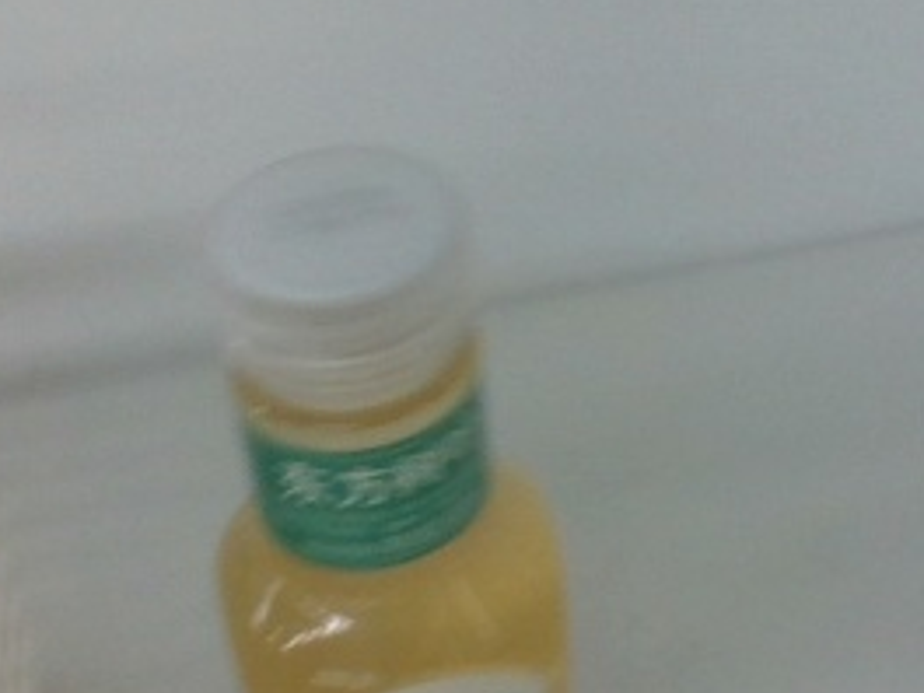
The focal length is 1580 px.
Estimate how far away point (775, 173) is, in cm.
53.5
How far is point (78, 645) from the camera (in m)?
0.444
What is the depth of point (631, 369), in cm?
52.4
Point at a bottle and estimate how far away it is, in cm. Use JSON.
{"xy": [390, 579], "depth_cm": 26.5}
